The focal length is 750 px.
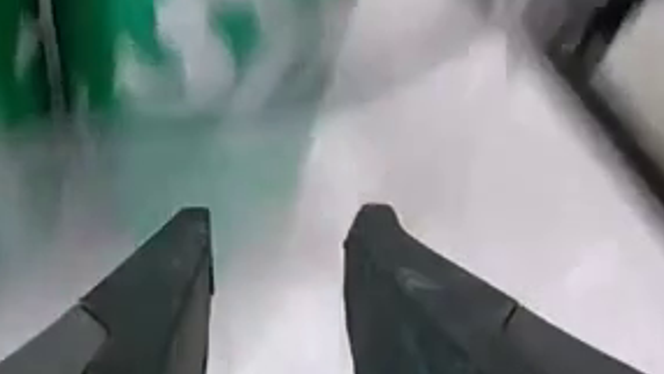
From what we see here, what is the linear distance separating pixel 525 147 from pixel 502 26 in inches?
2.18

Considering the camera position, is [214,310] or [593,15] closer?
[214,310]

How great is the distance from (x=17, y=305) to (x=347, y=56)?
0.141 meters

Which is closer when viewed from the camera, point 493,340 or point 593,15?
point 493,340

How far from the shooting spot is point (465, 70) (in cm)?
27.8

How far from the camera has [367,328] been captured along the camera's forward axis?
0.315 feet

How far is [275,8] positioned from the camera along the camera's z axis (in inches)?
5.28

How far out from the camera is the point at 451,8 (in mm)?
296

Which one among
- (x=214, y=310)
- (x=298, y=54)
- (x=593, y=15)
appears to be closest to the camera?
(x=298, y=54)

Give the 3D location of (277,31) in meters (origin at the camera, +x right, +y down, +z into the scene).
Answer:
(-0.010, -0.029, 0.138)

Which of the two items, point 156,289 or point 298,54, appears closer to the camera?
point 156,289

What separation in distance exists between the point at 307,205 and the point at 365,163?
0.086ft

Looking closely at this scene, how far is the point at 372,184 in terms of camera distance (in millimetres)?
240

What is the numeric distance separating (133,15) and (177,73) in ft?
0.049

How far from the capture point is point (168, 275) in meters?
0.082

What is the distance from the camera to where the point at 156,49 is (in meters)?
0.137

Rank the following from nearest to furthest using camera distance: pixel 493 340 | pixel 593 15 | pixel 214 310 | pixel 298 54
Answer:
pixel 493 340 < pixel 298 54 < pixel 214 310 < pixel 593 15

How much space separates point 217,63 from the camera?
0.460ft

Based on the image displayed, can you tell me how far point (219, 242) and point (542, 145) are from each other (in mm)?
117

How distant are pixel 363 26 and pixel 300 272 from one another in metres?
0.107

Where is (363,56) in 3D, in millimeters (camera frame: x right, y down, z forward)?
(10, -47, 271)

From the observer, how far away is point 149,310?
2.90 inches

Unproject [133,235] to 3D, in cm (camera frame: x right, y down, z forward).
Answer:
(-5.6, 1.4, 20.9)
